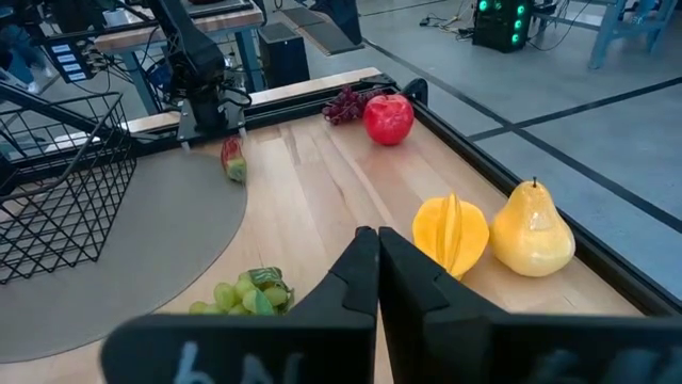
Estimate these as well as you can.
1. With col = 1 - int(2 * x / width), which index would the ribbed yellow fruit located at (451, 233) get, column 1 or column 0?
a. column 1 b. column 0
b
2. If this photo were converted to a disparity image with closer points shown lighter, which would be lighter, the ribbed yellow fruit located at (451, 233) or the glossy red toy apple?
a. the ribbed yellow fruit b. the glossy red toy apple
a
